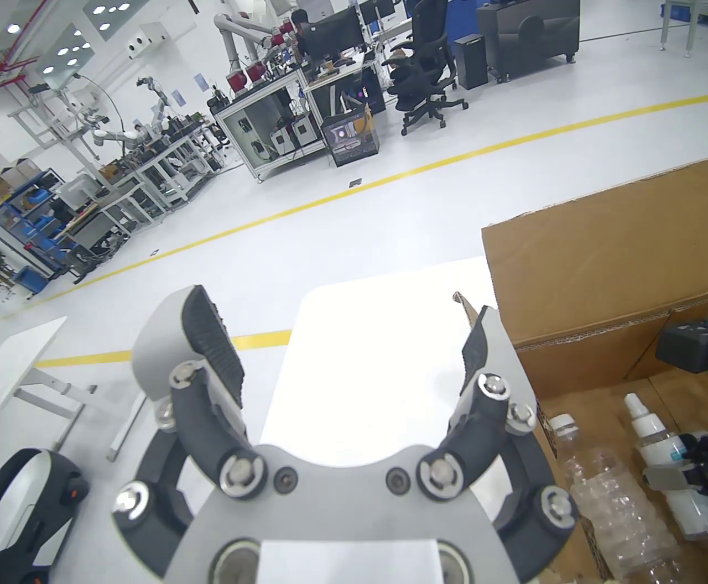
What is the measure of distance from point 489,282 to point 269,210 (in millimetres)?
2565

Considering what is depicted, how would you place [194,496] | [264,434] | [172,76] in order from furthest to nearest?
1. [172,76]
2. [194,496]
3. [264,434]

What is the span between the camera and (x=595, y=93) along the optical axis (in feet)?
6.24

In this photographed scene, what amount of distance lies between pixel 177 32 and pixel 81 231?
459.8 cm

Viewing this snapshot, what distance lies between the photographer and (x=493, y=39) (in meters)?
2.46

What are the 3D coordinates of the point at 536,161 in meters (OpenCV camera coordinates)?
(1.230, -0.854, 1.630)

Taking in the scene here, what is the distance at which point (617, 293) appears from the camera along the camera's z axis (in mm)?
227

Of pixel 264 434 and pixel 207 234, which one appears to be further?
pixel 207 234

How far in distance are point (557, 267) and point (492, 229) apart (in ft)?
0.23

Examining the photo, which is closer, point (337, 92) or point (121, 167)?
point (337, 92)

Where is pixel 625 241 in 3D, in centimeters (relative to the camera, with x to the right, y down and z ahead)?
(24.3, -4.6, 21.2)

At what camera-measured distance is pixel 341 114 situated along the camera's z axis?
2459 mm

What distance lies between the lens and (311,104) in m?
2.65

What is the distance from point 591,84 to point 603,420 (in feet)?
10.40

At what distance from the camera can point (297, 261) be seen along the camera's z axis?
189.7 cm

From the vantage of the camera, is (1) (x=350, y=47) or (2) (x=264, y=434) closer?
(2) (x=264, y=434)

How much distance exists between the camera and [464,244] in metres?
1.41

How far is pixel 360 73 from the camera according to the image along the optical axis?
2798 mm

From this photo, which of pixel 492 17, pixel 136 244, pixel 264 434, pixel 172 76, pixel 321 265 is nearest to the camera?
pixel 264 434

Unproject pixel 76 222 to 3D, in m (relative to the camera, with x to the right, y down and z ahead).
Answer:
(-4.226, -1.133, 3.883)

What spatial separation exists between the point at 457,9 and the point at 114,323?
199.47 inches

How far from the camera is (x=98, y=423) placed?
1555 mm

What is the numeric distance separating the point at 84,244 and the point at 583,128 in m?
6.29
